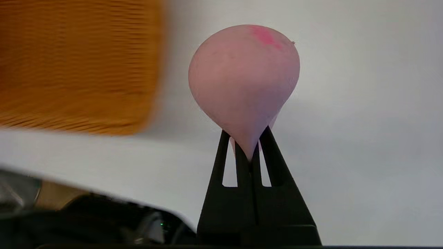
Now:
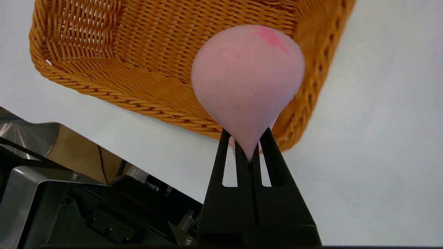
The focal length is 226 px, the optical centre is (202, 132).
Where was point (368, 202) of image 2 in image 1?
[290, 155]
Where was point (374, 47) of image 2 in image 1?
out of view
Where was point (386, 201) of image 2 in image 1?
[308, 148]
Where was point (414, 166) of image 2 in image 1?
[327, 100]
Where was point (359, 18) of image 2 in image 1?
out of view
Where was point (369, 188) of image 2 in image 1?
[287, 139]
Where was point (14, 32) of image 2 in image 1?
out of view
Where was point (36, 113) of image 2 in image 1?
out of view
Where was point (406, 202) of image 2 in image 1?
[329, 142]
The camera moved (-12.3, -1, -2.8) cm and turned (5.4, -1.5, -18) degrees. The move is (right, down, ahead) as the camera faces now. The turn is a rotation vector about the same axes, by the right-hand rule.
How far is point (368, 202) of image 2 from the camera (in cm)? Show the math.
Same point in image 1: (290, 155)
Lens distortion: too large to triangulate
Depth by eye ≈ 27.1 cm
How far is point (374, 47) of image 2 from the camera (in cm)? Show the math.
Same point in image 1: out of view, so can't triangulate
Depth by eye ≈ 26.8 cm
